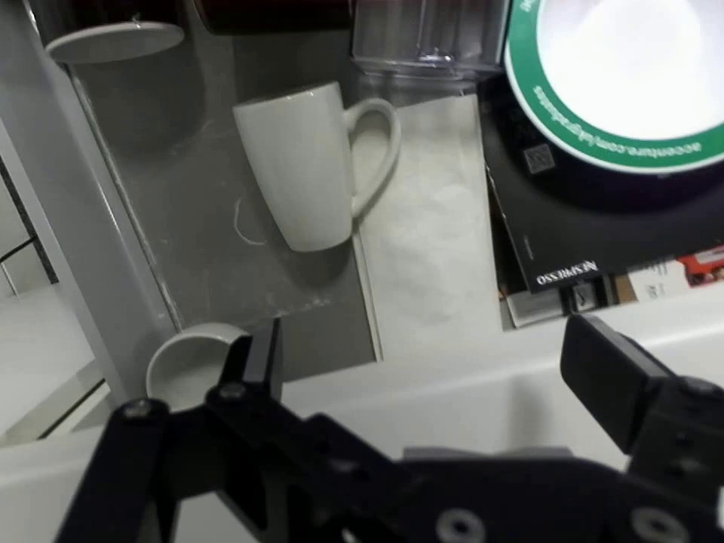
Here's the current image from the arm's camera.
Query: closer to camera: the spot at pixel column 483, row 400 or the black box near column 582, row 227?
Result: the spot at pixel column 483, row 400
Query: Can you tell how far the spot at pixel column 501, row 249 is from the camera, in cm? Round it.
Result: 39 cm
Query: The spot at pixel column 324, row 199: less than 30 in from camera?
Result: yes
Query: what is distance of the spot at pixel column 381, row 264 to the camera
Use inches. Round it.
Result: 15 in
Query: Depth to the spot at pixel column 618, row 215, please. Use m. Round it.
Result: 0.35 m
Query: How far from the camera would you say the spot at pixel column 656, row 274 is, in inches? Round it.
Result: 14 in
